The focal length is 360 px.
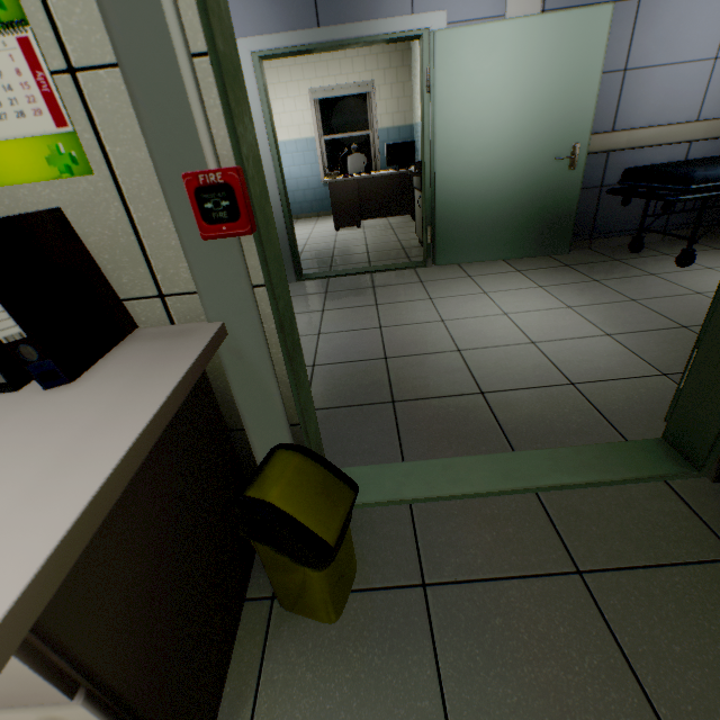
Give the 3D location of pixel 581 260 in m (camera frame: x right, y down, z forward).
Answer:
(2.33, -1.05, 3.80)

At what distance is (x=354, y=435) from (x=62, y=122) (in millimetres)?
1518

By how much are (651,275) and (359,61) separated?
6.99 meters

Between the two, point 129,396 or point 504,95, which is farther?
point 504,95

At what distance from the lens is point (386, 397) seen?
82.0 inches

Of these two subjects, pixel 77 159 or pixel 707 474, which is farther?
pixel 707 474

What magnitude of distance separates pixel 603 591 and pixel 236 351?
1.33m

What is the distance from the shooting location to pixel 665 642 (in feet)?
3.22

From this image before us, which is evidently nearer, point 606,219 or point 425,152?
point 425,152

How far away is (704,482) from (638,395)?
1.85 ft

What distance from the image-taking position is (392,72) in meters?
7.25

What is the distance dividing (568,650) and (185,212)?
5.03 ft

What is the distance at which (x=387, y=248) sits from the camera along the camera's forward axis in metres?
5.18

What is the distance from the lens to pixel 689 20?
10.3 ft

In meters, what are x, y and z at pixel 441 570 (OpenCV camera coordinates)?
(0.27, 0.71, 1.21)

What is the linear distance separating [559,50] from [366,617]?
14.2 ft

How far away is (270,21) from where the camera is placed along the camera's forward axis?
3098mm

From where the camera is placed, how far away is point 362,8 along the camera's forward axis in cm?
307

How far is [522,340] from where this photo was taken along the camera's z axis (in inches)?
97.8

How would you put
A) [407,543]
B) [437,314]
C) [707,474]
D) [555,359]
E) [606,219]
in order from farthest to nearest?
[606,219] > [437,314] > [555,359] > [707,474] > [407,543]

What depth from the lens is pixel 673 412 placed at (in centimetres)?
149

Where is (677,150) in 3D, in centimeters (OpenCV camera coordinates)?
(322, -213, 365)

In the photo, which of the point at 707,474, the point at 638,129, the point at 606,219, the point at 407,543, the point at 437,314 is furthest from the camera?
the point at 606,219
